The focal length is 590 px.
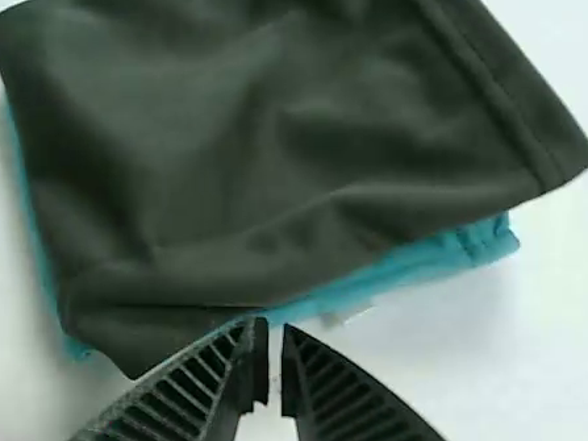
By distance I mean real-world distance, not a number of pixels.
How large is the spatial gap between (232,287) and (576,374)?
0.401ft

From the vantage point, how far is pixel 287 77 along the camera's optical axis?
0.195 metres

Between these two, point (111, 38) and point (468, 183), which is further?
point (111, 38)

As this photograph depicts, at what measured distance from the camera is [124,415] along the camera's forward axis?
3.78 inches

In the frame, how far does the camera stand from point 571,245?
218 mm

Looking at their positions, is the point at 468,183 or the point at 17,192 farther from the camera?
the point at 17,192

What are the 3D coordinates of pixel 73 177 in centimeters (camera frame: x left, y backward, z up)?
(6.7, -18.1, 1.3)

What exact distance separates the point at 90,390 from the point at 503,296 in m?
0.145

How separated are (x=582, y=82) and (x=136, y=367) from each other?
0.214 m

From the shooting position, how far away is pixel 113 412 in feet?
0.318

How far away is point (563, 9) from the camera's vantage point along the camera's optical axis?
10.76 inches

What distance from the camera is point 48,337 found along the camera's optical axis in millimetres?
201

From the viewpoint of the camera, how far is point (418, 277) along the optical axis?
190 millimetres

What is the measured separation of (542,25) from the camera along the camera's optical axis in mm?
269

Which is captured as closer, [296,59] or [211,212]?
[211,212]

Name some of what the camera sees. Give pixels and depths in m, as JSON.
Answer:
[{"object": "teal shirt", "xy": [453, 257], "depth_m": 0.185}, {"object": "dark shirt", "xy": [263, 134], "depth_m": 0.183}]

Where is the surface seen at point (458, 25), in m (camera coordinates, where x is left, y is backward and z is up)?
(-0.050, -0.182, 0.058)

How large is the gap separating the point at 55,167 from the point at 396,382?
12.9 centimetres
